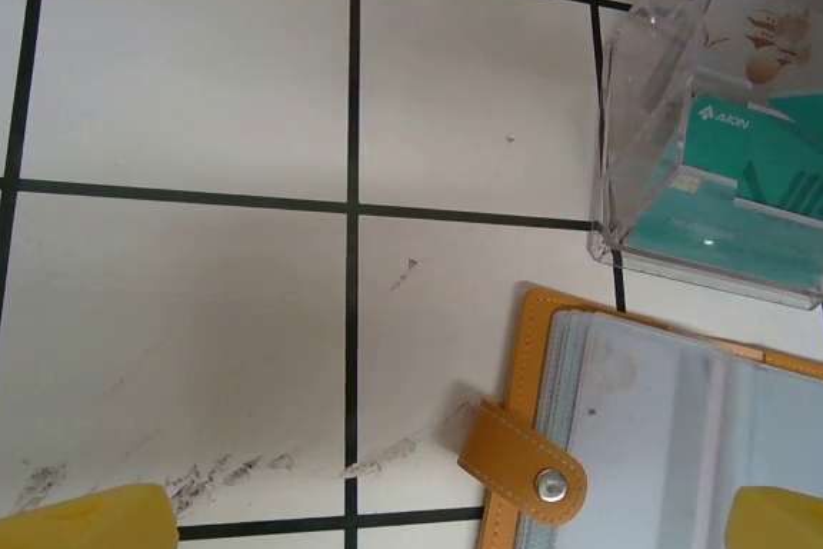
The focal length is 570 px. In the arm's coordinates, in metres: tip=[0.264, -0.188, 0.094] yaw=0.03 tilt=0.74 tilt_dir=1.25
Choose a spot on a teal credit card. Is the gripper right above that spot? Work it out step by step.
Teal credit card: at (762, 173)
Where the gripper would land: (365, 476)
Error right in the image ~ 0.130 m
Error up in the image ~ 0.102 m
Image right, in the arm's axes = (cos(yaw), sin(yaw)) = (cos(0.03), sin(0.03)) = (1.000, 0.030)
Image up, in the arm's axes = (-sin(yaw), cos(yaw)) = (-0.030, 1.000)
Move = error right * image right + error up * image up = 0.130 * (1.000, 0.030) + 0.102 * (-0.030, 1.000) = (0.127, 0.106) m
New position = tip + move = (0.264, -0.188) + (0.127, 0.106) = (0.391, -0.082) m
Length of the move = sqrt(0.127**2 + 0.106**2) = 0.165 m
Lined up (within 0.02 m)? 0.165 >= 0.02, so no
